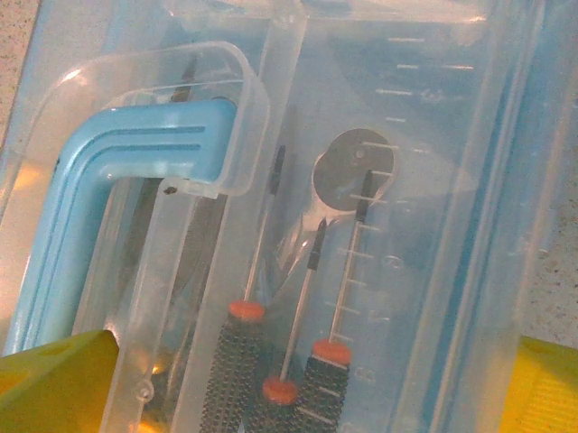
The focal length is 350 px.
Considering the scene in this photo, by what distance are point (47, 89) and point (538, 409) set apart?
351mm

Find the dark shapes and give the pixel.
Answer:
(181, 262)

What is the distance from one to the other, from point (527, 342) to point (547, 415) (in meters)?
0.017

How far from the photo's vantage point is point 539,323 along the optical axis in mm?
154

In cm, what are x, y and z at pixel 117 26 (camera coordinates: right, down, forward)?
(-13.0, -14.6, 26.4)

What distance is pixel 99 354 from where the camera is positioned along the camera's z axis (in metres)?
0.086

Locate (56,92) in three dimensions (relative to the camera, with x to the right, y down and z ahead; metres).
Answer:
(-0.183, -0.100, 0.273)

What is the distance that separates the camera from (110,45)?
0.267 metres

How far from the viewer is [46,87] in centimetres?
28.0

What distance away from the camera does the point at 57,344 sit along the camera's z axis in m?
0.083

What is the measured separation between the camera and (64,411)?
7.3 centimetres

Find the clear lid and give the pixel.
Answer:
(433, 180)

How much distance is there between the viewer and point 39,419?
66 mm

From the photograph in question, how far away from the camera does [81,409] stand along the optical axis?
7.9 cm
